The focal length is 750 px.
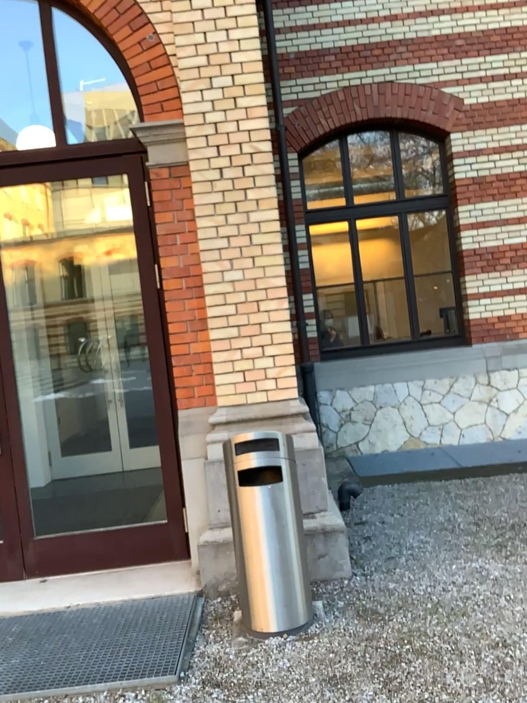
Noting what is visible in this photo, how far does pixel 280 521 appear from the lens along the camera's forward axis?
3915mm

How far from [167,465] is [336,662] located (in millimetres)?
1959

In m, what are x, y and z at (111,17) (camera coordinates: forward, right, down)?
(4.74, -0.96, -2.12)

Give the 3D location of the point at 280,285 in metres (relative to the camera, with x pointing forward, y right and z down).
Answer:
(4.68, 0.11, -0.41)

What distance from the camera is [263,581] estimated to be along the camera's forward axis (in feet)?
12.6

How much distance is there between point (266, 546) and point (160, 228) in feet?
7.05

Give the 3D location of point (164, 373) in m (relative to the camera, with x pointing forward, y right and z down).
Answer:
(4.94, -0.65, 0.14)

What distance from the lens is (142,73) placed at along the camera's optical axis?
15.6ft

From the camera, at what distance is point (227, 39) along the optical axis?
456 centimetres

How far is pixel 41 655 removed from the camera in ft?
12.5

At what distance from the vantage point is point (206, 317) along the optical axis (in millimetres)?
4712

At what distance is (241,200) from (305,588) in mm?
2290

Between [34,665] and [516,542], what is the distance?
2.87 meters

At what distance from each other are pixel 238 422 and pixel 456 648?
1.82 m

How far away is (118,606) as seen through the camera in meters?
4.35

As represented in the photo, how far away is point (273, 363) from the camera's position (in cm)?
467

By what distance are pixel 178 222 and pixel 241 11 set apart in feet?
4.40

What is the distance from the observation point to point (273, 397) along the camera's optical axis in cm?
467
